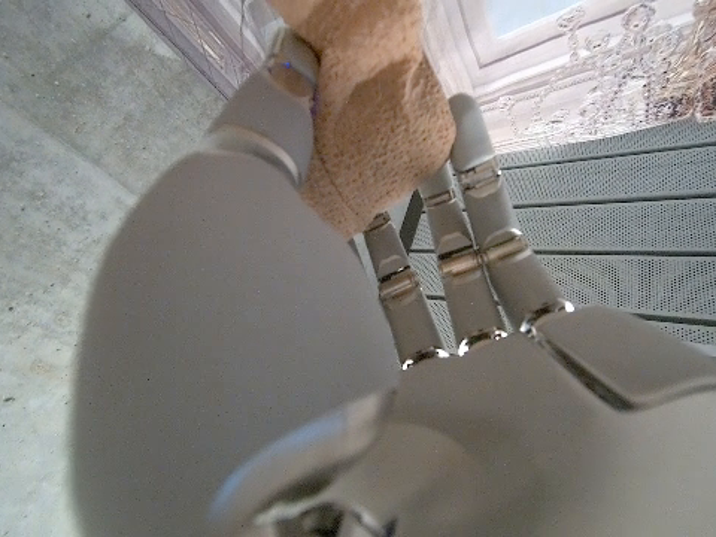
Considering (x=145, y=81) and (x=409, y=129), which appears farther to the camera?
(x=145, y=81)

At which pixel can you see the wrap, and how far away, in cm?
(363, 111), 10.8 cm

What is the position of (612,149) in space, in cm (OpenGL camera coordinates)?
(92.8, 39.7, -114.8)

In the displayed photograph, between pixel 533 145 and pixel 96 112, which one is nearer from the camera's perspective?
pixel 533 145

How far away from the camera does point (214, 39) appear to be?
23.17 inches

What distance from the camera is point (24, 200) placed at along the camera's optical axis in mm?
572

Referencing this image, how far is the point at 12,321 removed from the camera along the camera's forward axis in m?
0.563

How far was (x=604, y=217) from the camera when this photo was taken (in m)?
1.045

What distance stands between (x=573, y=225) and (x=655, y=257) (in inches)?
9.63

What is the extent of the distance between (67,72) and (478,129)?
0.766 m

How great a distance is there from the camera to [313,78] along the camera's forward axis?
3.97 inches

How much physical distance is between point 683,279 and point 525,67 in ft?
2.965

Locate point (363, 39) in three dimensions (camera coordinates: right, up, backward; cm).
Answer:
(0.2, 6.2, -9.9)

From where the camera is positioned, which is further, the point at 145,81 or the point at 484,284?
the point at 145,81

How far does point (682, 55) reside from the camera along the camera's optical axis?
0.295m

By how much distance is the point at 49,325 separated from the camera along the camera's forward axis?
59.8 centimetres

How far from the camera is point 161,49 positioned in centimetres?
72.3

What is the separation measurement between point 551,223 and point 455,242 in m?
1.212
